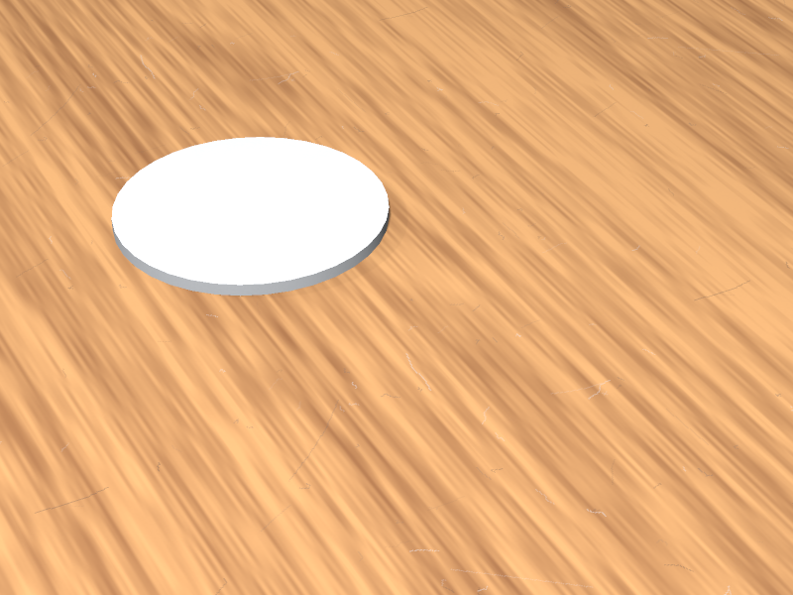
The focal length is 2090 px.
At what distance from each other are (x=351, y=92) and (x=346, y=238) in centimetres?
10.1

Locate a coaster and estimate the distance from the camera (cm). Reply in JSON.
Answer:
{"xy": [250, 216], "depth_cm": 67.0}

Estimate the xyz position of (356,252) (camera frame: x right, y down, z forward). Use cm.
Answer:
(-1.3, -1.4, 65.2)

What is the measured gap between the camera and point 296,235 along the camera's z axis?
0.660 meters

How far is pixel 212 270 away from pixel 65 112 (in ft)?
0.399

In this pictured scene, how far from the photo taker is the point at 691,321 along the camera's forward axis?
2.056 ft

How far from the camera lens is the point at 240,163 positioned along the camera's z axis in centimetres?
69.7

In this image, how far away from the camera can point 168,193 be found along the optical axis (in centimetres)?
68.1

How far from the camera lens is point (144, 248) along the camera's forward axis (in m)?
0.655

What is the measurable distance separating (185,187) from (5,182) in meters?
0.062

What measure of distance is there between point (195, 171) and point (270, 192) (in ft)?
0.095

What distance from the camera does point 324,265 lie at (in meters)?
0.646

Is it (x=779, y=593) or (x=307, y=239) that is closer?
(x=779, y=593)

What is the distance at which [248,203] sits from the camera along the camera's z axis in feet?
2.218

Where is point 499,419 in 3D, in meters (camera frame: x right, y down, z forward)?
(0.029, 0.034, 0.588)

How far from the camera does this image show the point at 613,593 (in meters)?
0.529

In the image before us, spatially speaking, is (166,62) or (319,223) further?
(166,62)
